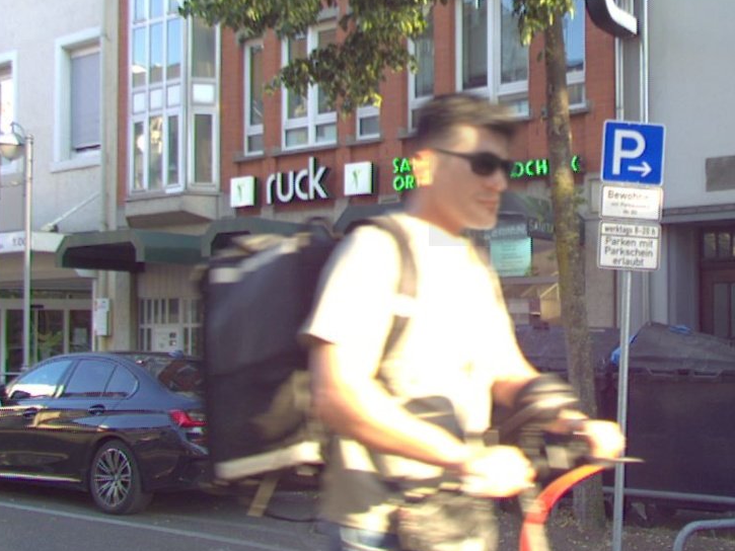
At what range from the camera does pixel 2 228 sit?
1654cm

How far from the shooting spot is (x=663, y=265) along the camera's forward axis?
6.54 meters

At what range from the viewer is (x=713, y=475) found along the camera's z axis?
752 centimetres

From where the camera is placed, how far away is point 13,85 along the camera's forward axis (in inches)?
738

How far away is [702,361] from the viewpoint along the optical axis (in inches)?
304

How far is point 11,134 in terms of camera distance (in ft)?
61.4

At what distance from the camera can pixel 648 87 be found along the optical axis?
427 inches

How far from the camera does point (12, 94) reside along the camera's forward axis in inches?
737

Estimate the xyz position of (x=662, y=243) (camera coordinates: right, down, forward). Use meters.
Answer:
(1.97, -0.20, 6.56)

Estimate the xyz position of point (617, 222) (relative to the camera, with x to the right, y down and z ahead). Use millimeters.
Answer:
(1675, -341, 6581)

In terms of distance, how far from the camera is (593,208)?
6.70m
